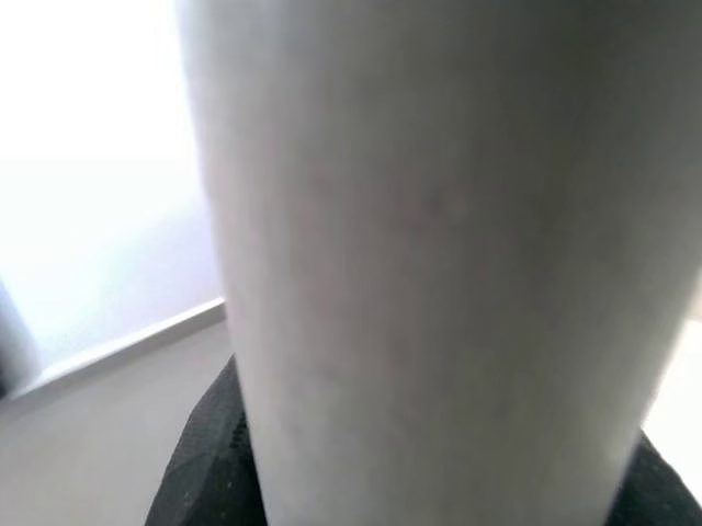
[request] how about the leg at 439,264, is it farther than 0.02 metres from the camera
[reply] yep
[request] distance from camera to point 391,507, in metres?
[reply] 0.061 metres.
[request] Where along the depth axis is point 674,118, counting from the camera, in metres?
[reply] Its depth is about 0.042 metres.
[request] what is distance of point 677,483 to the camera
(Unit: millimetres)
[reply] The depth is 66 millimetres.
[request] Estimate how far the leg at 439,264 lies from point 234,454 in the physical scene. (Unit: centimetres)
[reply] I'd say 4.4 centimetres.
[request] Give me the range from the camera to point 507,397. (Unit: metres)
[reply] Somewhere near 0.051 metres.
